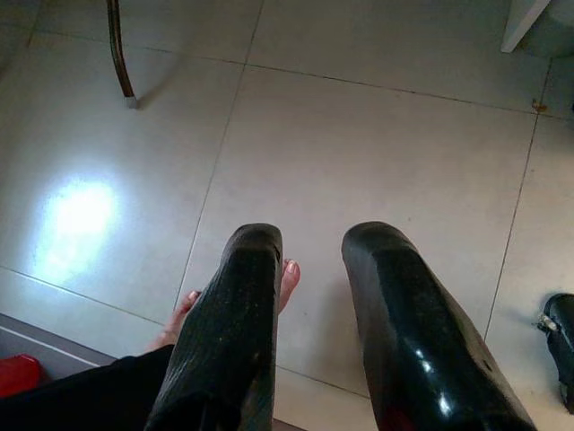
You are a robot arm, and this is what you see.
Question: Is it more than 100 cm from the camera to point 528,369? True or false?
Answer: false

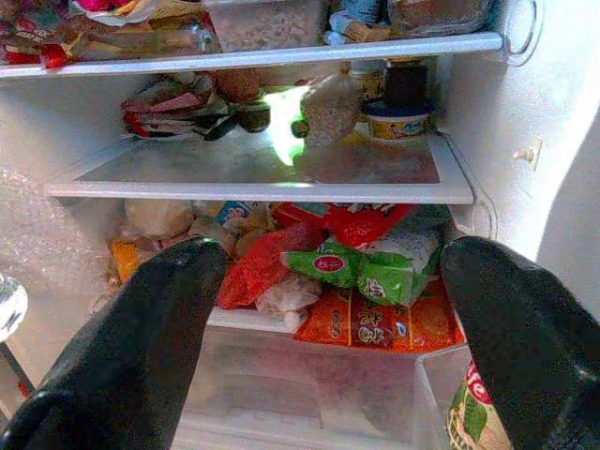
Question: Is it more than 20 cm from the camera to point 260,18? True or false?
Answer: true

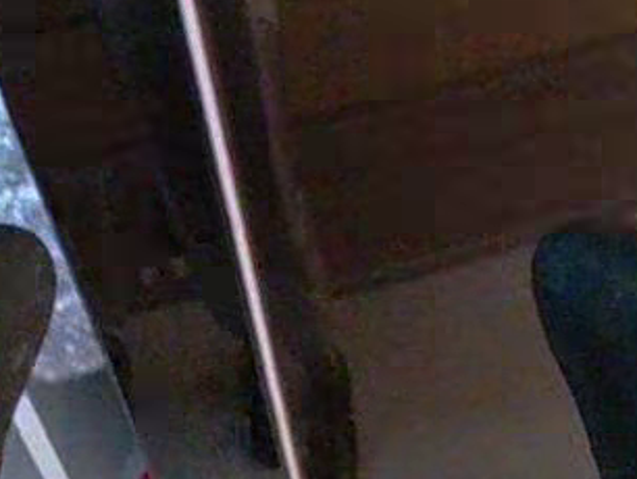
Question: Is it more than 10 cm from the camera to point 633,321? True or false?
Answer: false

